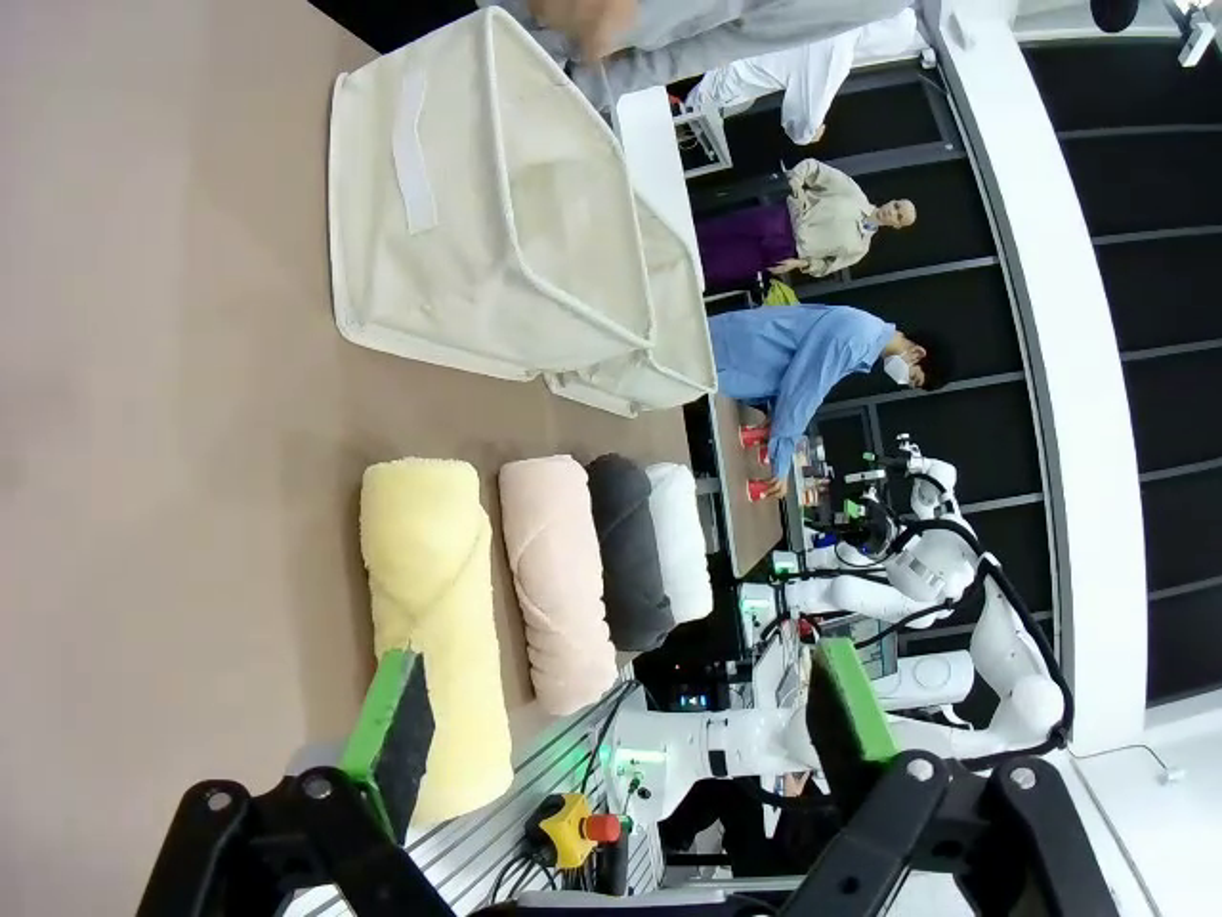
At full length, the cream towel located at 545,497 measures close to 21 centimetres.
Between the dark grey towel located at 638,606 and the cream towel located at 545,497, the one lying at greater depth is the dark grey towel.
Edge to edge, the cream towel located at 545,497 spans 7 centimetres.
